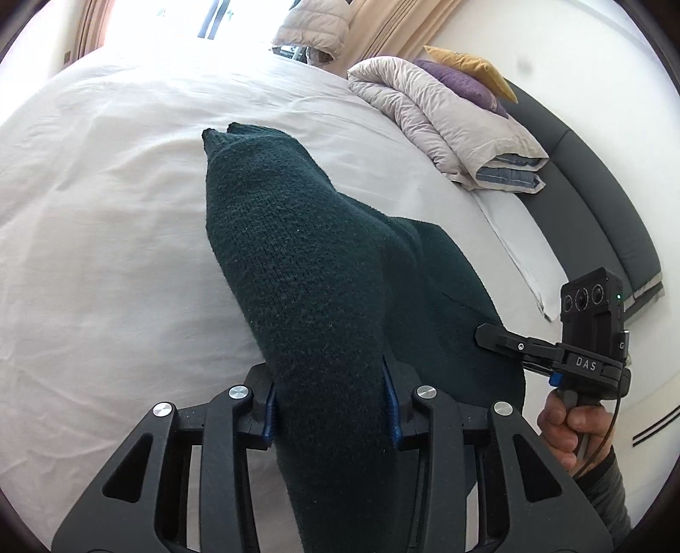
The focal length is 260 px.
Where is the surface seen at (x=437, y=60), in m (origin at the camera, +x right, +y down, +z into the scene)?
(0.525, -1.068, 0.915)

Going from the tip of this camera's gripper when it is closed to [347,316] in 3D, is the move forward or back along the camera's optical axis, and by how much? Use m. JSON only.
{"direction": "back", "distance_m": 0.042}

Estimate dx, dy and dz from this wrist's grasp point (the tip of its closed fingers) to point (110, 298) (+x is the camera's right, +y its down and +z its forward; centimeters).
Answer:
(-20.5, -1.3, 5.0)

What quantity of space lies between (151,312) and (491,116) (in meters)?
1.238

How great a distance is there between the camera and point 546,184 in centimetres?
101.9

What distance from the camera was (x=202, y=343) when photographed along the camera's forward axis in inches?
8.23

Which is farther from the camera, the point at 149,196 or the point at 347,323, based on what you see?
the point at 149,196

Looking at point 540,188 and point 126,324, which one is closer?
point 126,324

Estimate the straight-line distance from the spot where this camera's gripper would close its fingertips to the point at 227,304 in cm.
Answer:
15.1

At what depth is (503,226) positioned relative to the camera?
0.895 m

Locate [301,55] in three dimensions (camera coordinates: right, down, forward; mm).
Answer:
(-245, -1722, 1544)

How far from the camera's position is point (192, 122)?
1.230 feet

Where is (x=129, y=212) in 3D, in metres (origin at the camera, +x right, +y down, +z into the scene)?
(-0.233, -0.071, 0.232)

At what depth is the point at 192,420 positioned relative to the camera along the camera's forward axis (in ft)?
0.208

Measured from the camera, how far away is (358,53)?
1596 millimetres

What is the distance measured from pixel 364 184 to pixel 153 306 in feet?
1.438

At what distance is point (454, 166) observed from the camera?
0.834 meters

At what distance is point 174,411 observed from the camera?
0.062 metres

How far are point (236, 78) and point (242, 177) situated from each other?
0.767 metres

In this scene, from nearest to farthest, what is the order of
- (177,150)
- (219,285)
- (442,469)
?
(442,469) → (219,285) → (177,150)

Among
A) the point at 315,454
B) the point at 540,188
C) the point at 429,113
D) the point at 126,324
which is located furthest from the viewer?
the point at 540,188

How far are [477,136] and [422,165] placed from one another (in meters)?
0.240

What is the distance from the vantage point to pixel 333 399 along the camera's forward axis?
77 mm

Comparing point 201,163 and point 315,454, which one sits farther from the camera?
point 201,163

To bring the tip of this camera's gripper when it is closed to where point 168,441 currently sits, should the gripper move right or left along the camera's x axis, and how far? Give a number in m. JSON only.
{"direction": "left", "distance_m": 0.044}

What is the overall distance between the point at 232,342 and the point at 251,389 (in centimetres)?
16.1

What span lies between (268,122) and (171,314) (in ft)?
1.486
